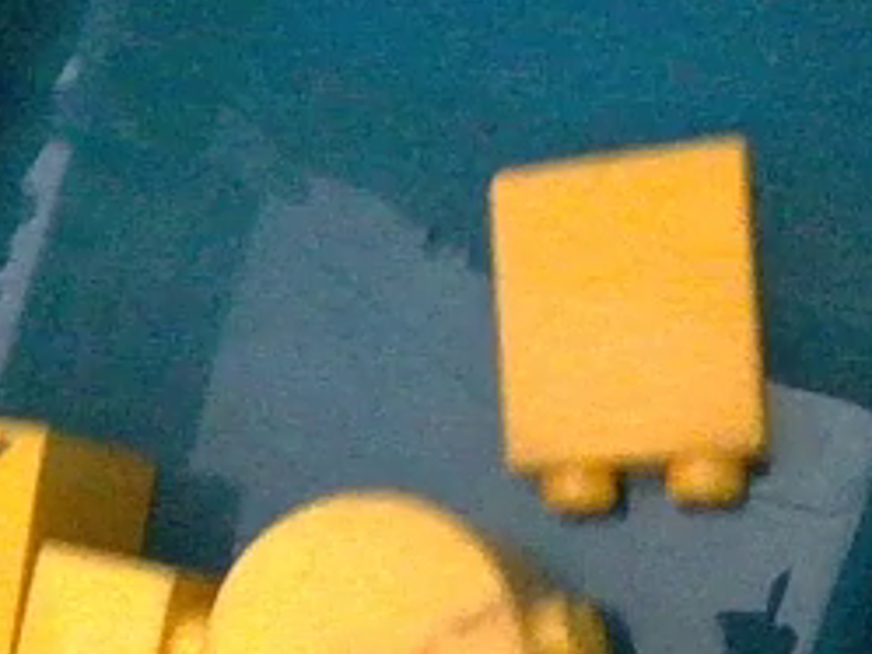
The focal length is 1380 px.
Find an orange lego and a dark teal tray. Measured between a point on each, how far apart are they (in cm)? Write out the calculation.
Orange lego: at (625, 250), depth ≈ 17.0 cm
Dark teal tray: at (103, 26), depth ≈ 21.0 cm
Difference across the image ≈ 8.4 cm
Depth difference = 21.0 - 17.0 = 4.0 cm
Straight-line distance = sqrt(difference across the image^2 + depth difference^2) = sqrt(8.4^2 + 4.0^2) = 9.3 cm
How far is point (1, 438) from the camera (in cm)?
17.5
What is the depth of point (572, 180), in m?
0.172
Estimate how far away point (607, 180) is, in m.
0.171
